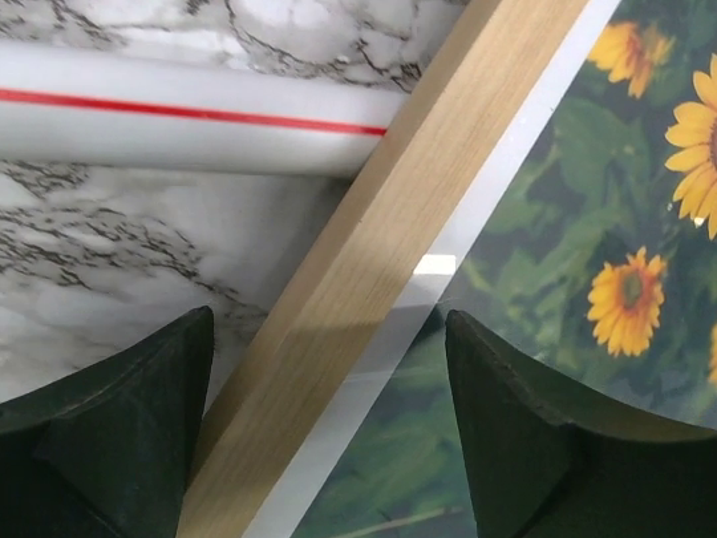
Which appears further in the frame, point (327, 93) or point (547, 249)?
point (547, 249)

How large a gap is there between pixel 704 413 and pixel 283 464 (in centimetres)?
20.0

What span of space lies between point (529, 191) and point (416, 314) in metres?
0.053

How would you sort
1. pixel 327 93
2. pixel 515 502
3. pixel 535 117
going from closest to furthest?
pixel 515 502, pixel 327 93, pixel 535 117

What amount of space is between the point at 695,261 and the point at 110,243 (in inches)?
8.30

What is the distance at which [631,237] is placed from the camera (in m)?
0.189

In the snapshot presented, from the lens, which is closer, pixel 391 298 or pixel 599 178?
pixel 391 298

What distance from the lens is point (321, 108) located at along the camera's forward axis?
0.129 meters

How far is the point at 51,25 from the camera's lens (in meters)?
0.121

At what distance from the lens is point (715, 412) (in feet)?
0.771

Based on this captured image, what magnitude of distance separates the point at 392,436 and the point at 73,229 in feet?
0.372

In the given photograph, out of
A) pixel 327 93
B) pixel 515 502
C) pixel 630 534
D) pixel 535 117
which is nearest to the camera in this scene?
pixel 630 534

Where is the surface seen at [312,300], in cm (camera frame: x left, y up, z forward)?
(1.1, -0.7, 12.3)

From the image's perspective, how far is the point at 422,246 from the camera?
0.132 m

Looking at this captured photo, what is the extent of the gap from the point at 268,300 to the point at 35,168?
0.072m

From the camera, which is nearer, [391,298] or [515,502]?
[515,502]

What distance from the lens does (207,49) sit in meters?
0.137

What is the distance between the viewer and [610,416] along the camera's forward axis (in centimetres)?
7.5

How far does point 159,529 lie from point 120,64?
99mm

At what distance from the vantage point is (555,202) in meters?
0.171

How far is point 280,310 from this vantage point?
129 mm

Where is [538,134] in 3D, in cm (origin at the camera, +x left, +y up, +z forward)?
(-5.6, 4.2, 16.1)

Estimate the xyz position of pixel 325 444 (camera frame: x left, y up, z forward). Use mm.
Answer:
(10, -54, 162)
